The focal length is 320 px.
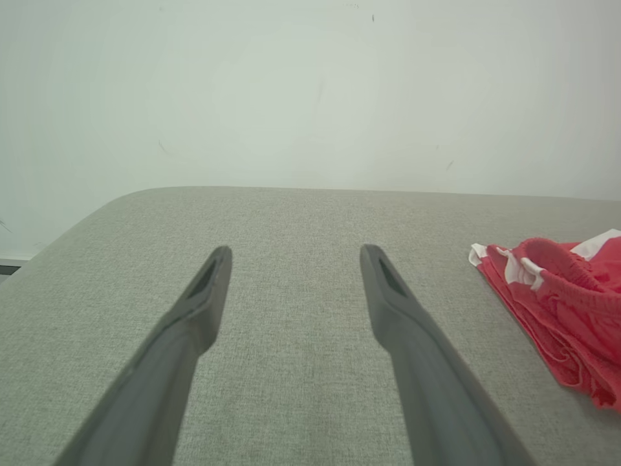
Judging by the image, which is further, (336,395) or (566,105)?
(566,105)

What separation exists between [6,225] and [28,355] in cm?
75.0

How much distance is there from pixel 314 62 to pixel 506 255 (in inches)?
18.68

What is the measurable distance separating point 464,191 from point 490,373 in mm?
549

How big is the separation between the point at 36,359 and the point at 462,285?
355mm

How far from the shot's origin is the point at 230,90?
0.598 meters

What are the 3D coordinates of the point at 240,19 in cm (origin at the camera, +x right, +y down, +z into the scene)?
(-12.2, -37.5, 54.8)

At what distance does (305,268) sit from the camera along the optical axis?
30.2cm

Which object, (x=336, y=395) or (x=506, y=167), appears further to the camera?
(x=506, y=167)

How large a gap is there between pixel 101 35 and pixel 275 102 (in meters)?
0.339

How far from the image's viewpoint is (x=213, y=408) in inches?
7.50

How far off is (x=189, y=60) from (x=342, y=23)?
284mm

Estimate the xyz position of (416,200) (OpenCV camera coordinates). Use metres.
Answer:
(0.153, -0.047, 0.463)

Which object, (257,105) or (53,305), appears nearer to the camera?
(53,305)

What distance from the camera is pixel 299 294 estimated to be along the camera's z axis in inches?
10.71

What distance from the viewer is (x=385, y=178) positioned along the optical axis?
0.681 metres

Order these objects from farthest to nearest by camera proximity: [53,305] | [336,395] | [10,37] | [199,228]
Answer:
[10,37] > [199,228] > [53,305] > [336,395]

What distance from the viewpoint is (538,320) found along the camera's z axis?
0.241 meters

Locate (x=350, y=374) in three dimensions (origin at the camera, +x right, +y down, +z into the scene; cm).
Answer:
(2.8, 9.8, 21.4)

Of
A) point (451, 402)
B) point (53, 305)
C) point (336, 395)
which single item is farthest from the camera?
point (53, 305)

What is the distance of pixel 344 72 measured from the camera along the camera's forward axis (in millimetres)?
589

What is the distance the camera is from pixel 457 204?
45.3 centimetres

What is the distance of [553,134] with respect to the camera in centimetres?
63.8
